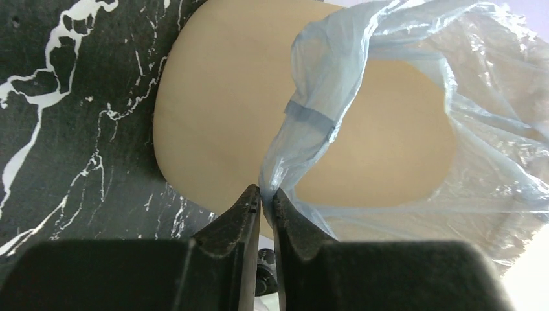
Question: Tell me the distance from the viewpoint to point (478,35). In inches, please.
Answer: 6.2 inches.

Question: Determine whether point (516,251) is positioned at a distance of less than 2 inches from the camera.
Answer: No.

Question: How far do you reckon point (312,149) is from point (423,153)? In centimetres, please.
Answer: 7.2 centimetres.

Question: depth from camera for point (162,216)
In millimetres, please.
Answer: 287 millimetres.

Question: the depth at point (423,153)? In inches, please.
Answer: 6.4 inches.

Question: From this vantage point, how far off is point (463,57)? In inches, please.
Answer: 6.3 inches.

